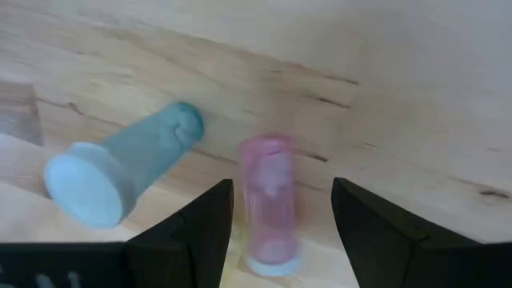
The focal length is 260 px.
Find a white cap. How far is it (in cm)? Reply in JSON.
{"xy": [90, 184], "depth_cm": 6.8}
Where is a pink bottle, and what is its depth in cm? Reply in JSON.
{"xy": [273, 259], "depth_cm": 13.0}
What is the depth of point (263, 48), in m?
0.103
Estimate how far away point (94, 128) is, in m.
0.144
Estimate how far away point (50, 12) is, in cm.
12.1
